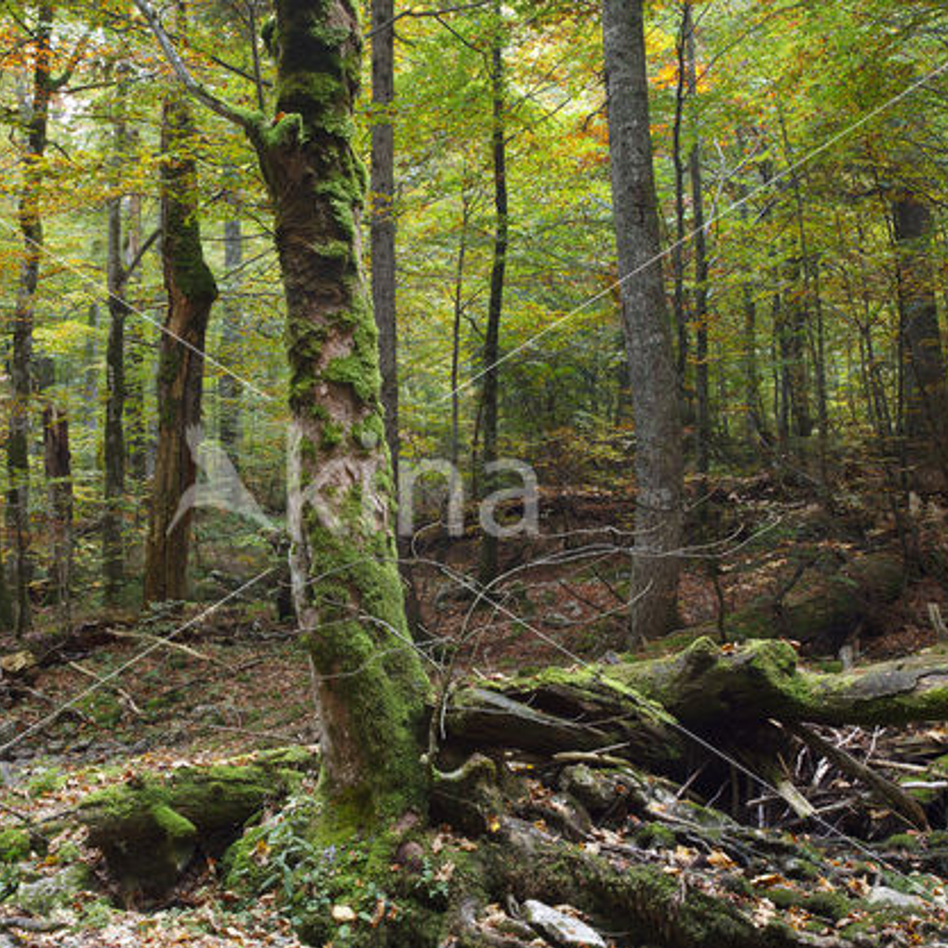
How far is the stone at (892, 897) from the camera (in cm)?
300.0
